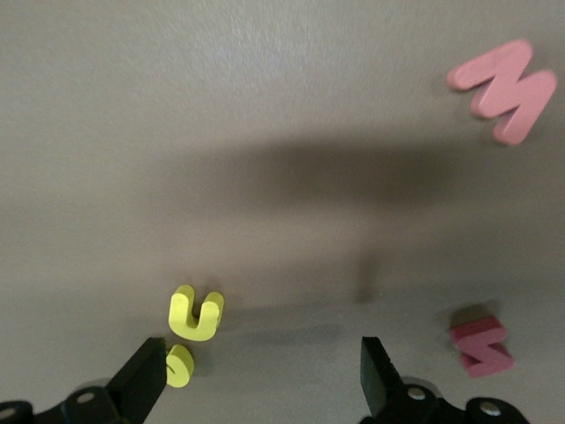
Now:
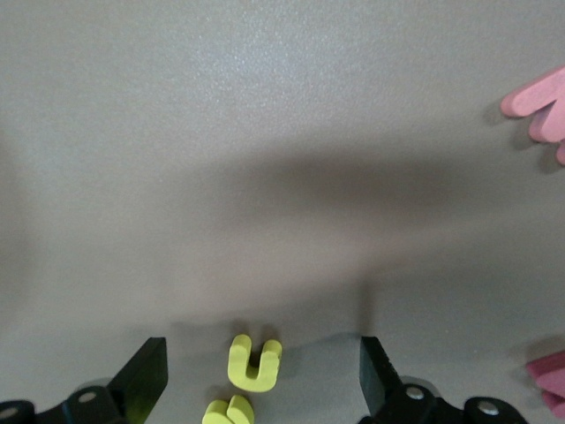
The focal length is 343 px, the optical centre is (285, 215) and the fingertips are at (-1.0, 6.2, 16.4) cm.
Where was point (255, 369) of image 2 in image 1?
[195, 319]
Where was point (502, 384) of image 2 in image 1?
[427, 347]
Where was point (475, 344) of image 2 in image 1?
[406, 308]
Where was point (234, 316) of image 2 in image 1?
[179, 266]
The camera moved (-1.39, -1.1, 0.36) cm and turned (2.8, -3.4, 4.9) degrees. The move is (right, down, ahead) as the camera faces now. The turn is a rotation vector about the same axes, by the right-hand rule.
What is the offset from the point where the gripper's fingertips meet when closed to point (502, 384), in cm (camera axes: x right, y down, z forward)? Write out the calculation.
Match in image 1: (427, 347)
Lens distortion: small
Corrected for the turn = (427, 347) rotated by (-2.8, 3.4, -4.9) degrees = (467, 356)
Parallax in x = 467 − 502 = -35 px
Pixels from centre = 467 − 285 = 182 px
Depth = (focal length × move right − pixels from centre × move ahead) ÷ parallax = (343 × (-1.39) − 182 × 0.36) ÷ (-35) = (-476.77 − 65.52) ÷ (-35) = -542.29 ÷ (-35) = 15.5 cm
Right of the camera = (x − centre x) × depth ÷ focal length = (502 − 285) × 15.5 ÷ 343 = 9.8 cm
Down from the camera = (y − centre y) × depth ÷ focal length = (384 − 215) × 15.5 ÷ 343 = 7.6 cm
Offset = (right, down, depth) − fingertips = (9.8, 7.6, 15.5) − (-1.0, 6.2, 16.4) = (10.8, 1.4, -0.9) cm
Between the fingers? no
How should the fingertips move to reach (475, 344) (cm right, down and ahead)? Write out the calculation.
Match in image 1: (406, 308)
Lens distortion: small
Corrected for the turn = (406, 308) rotated by (-2.8, 3.4, -4.9) degrees = (440, 317)
Parallax in x = 440 − 475 = -35 px
Pixels from centre = 440 − 285 = 155 px
Depth = (focal length × move right − pixels from centre × move ahead) ÷ parallax = (343 × (-1.39) − 155 × 0.36) ÷ (-35) = (-476.77 − 55.8) ÷ (-35) = -532.57 ÷ (-35) = 15.2 cm
Right of the camera = (x − centre x) × depth ÷ focal length = (475 − 285) × 15.2 ÷ 343 = 8.4 cm
Down from the camera = (y − centre y) × depth ÷ focal length = (344 − 215) × 15.2 ÷ 343 = 5.7 cm
Offset = (right, down, depth) − fingertips = (8.4, 5.7, 15.2) − (-1.0, 6.2, 16.4) = (9.4, -0.5, -1.2) cm
Between the fingers? no
